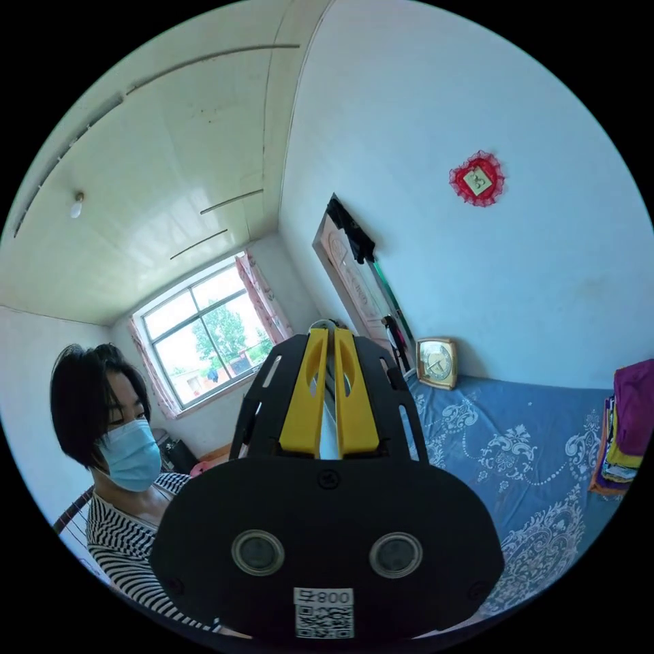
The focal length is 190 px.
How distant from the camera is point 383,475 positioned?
4.5 centimetres

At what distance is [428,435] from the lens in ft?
4.22

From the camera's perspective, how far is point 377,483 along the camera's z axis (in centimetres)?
4.4

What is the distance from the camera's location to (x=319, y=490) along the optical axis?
0.138 feet

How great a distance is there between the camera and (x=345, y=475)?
1.80 inches

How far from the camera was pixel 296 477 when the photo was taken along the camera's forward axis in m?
0.04

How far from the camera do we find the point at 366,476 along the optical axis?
0.149ft

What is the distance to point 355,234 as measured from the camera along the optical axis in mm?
1822
